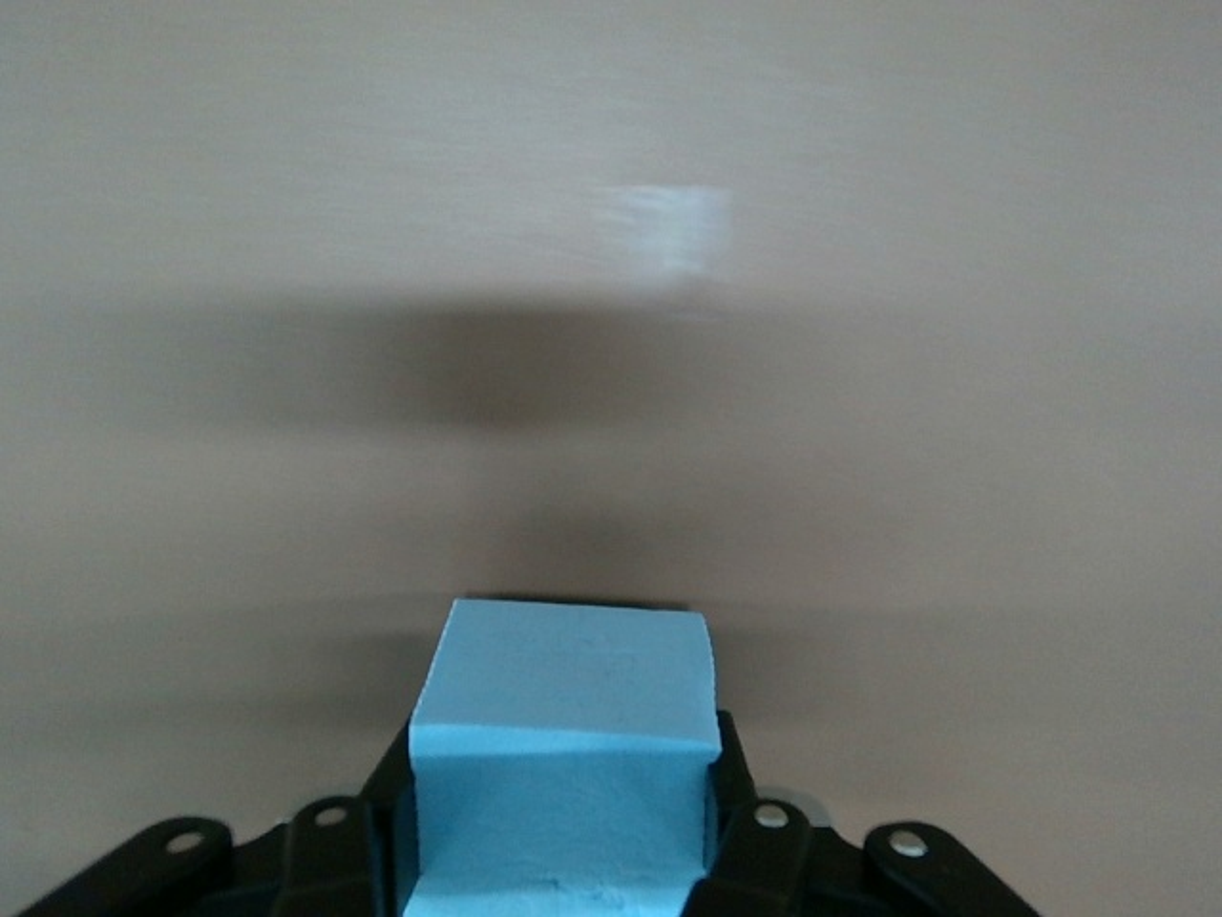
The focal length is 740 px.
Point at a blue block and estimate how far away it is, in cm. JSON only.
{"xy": [566, 744], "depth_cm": 13.2}
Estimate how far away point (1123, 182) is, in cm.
17.7
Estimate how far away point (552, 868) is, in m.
0.136
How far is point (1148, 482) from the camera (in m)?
0.198
